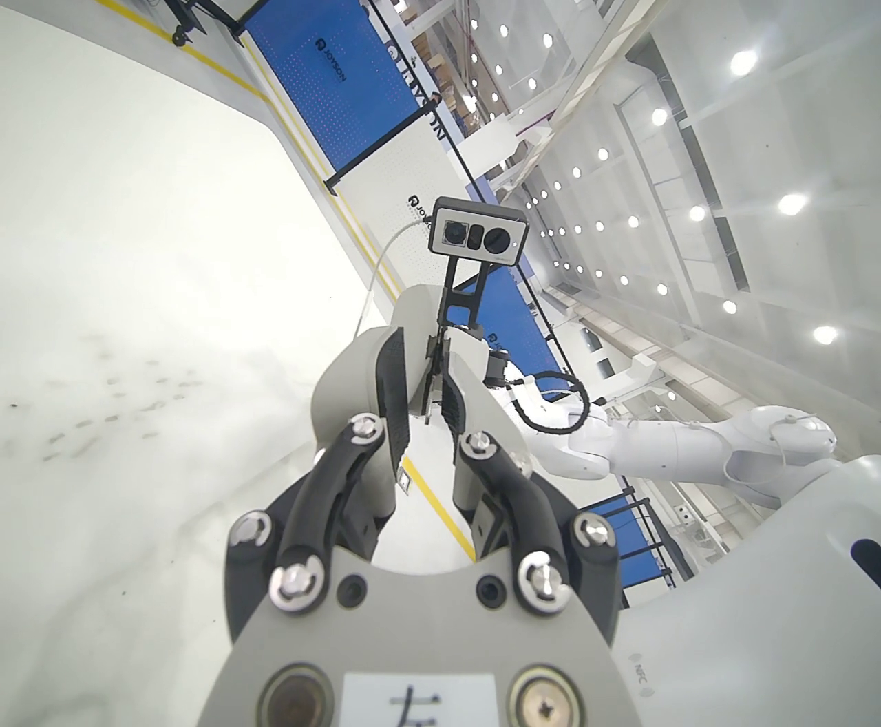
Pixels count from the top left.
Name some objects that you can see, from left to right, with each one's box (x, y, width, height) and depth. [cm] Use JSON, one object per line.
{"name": "blue partition panel", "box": [246, 0, 172, 169], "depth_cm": 244.1}
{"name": "white partition panel", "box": [339, 118, 140, 168], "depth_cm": 272.5}
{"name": "blue partition panel", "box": [449, 267, 120, 123], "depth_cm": 294.4}

